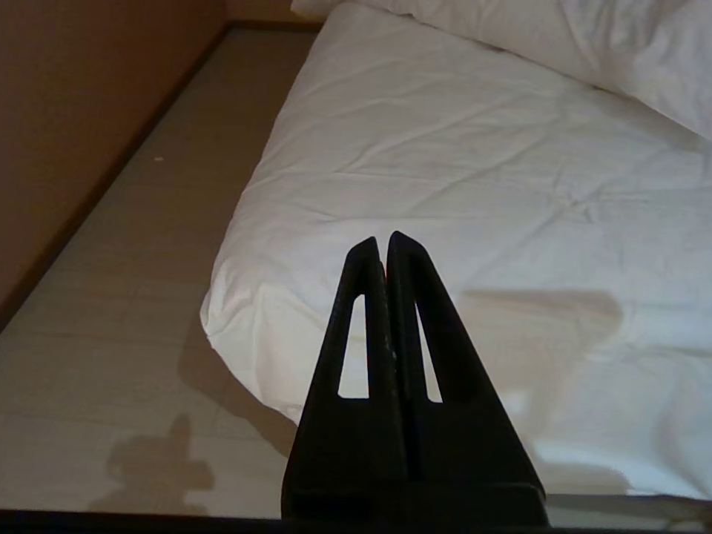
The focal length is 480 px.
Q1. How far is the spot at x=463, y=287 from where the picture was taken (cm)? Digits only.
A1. 44.8

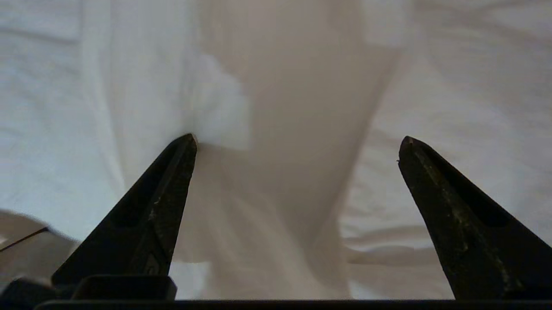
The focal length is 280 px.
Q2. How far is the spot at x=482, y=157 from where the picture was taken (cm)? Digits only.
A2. 26.7

